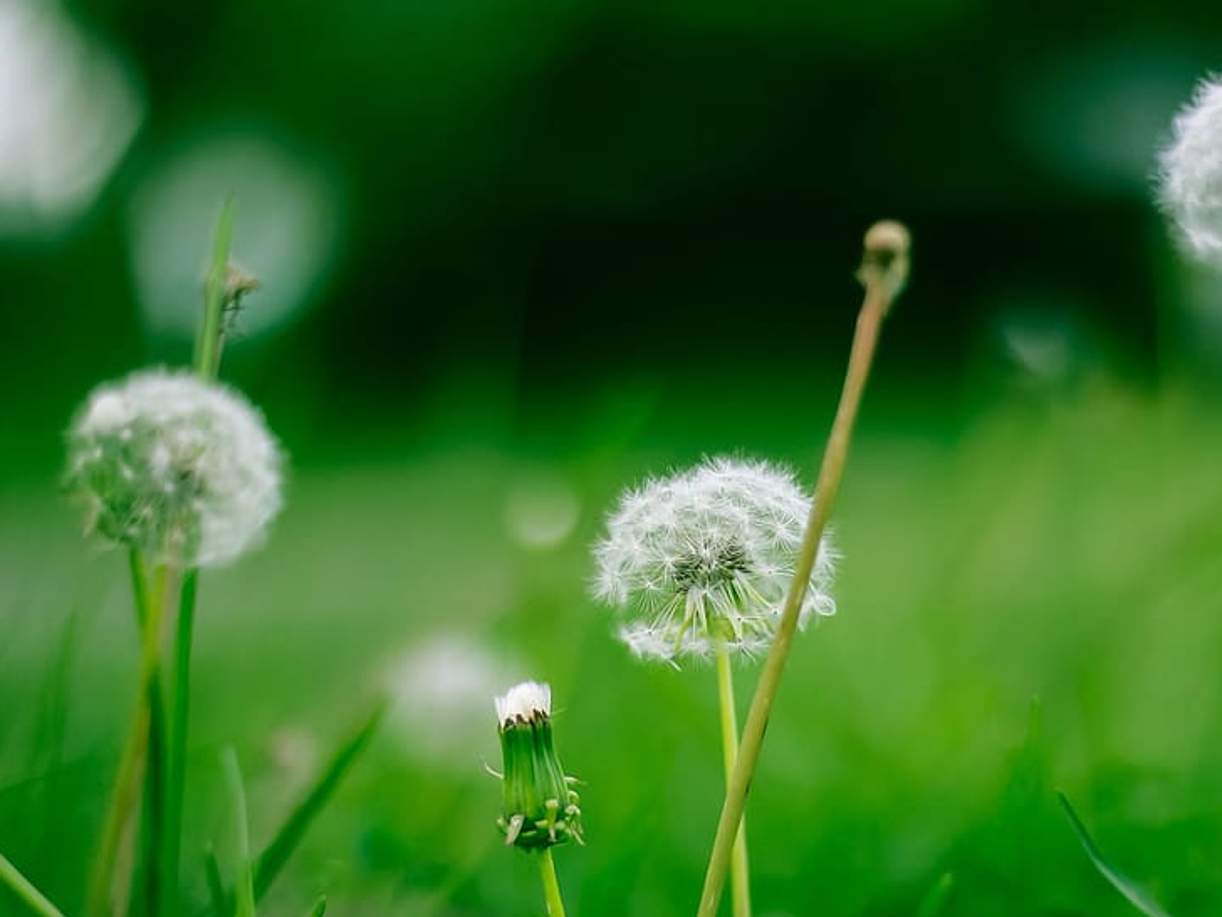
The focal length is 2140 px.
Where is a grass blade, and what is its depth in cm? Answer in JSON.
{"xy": [311, 806], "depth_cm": 43.1}
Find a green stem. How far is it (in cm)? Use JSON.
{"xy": [175, 778], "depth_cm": 42.5}
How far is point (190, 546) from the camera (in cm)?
45.1
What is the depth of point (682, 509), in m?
0.41
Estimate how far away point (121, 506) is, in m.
0.45
